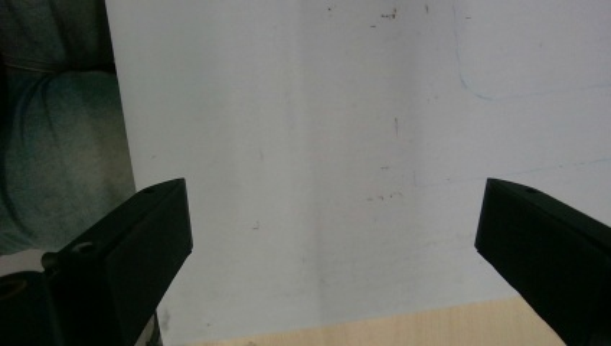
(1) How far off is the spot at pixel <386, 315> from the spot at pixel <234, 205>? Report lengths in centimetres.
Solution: Roughly 18.0 cm.
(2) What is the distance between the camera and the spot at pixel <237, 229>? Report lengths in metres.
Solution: Roughly 0.284 m.
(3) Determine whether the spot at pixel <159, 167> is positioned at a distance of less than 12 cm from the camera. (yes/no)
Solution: No.
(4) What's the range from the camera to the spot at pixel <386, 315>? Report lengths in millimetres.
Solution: Roughly 301 mm.
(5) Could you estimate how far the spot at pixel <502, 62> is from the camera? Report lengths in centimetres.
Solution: Roughly 28.8 cm.
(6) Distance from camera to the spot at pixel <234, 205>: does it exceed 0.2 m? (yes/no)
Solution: Yes.
